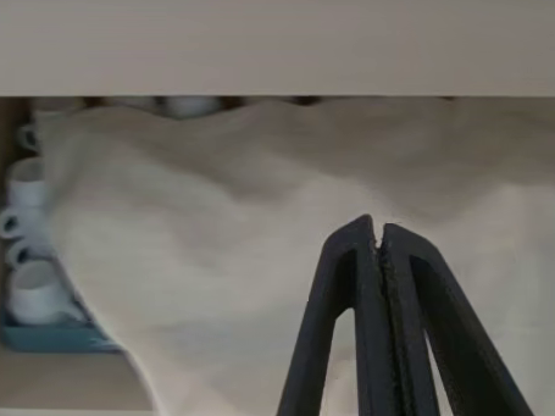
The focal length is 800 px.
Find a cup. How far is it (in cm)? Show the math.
Location: (40, 300)
Endpoints: (42, 259), (46, 324)
Size in the image = √((46 - 42)² + (324 - 259)²) = 65 px
Physical size ≈ 7.4 cm
Depth = focal length × physical size / size in the image = 800 × 7.4 / 65 = 91.1 cm
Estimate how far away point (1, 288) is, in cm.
92.9
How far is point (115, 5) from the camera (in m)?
0.543
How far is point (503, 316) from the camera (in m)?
0.816
